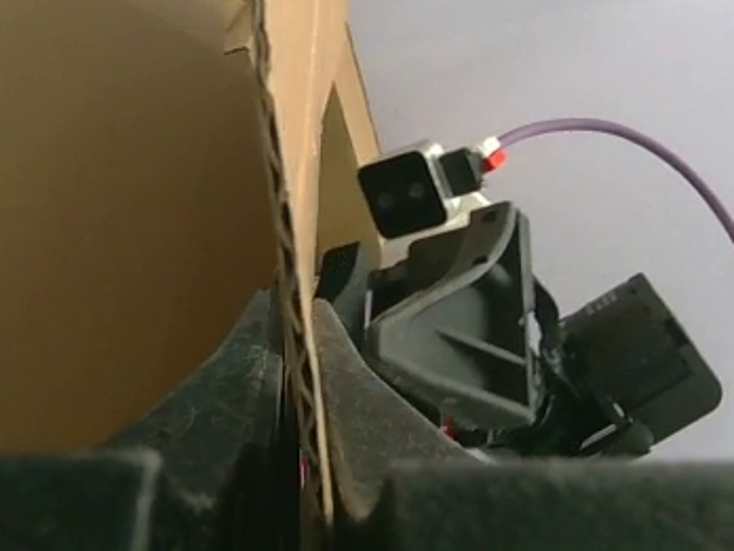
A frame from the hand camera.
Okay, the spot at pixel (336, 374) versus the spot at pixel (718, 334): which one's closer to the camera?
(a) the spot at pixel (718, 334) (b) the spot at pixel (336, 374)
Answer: b
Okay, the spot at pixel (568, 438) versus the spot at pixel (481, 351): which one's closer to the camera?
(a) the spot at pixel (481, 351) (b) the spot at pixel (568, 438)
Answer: a
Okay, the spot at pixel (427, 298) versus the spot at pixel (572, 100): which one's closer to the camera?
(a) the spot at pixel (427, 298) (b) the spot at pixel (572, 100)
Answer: a
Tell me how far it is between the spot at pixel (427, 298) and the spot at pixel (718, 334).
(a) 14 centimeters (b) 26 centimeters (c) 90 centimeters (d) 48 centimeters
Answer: d
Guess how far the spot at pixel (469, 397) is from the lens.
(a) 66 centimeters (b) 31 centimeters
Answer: b
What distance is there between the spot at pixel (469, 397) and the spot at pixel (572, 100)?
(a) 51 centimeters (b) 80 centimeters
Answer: a
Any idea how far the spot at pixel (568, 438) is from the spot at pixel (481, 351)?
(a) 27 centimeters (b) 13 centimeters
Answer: b
